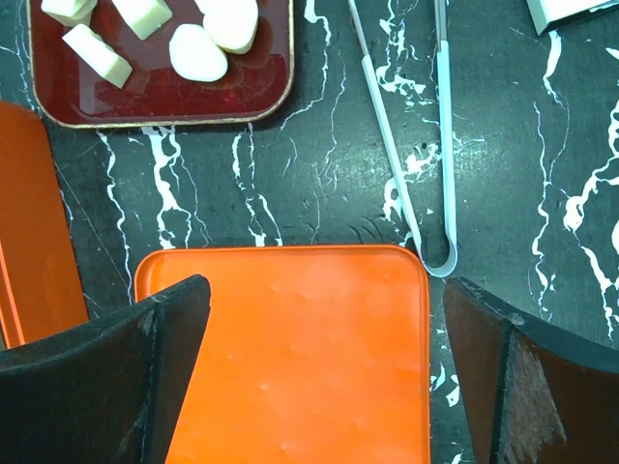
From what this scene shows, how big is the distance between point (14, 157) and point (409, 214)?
0.802ft

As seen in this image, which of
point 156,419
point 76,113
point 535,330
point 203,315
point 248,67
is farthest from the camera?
point 76,113

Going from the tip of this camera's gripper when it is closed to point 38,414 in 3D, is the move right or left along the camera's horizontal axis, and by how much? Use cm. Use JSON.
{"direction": "left", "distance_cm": 4.8}

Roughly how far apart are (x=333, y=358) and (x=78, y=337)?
19.5 centimetres

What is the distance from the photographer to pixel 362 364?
0.264m

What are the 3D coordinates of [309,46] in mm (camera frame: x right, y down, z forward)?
(0, -115, 262)

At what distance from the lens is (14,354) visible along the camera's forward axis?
0.085m

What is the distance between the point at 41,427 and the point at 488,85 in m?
0.257

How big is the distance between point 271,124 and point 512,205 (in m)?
0.157

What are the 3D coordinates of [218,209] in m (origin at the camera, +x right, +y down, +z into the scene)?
(-0.059, -0.015, 0.280)

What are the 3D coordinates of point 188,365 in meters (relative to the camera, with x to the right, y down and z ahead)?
(-0.037, 0.041, 0.132)

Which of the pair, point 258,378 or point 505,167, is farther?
point 258,378

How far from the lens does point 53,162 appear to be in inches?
11.88

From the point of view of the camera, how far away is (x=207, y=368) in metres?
0.285

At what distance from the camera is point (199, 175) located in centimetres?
28.2

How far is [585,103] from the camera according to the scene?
0.759 feet

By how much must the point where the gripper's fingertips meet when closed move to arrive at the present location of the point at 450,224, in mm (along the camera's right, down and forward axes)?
(79, -23, 95)

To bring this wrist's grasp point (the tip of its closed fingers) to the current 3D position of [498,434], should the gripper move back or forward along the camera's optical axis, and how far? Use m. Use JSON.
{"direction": "back", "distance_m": 0.055}

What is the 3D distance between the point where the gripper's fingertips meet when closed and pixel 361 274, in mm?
114

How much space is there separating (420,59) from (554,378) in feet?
0.734

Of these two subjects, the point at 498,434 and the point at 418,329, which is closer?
the point at 498,434

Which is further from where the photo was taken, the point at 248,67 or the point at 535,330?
the point at 248,67

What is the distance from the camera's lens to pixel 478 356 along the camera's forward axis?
108 millimetres

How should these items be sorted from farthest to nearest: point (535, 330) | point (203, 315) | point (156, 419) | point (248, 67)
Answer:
point (248, 67) > point (203, 315) > point (156, 419) > point (535, 330)

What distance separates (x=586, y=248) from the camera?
0.236 metres

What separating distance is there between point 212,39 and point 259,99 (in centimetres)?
4.2

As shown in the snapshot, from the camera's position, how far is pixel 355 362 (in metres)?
0.265
